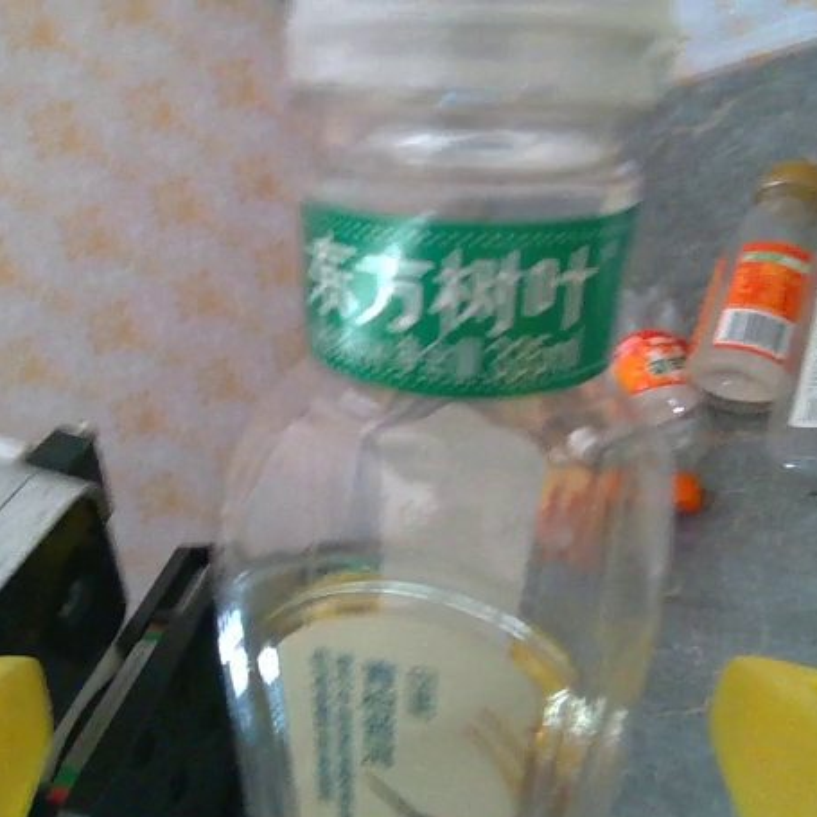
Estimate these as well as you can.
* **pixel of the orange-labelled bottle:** [756, 297]
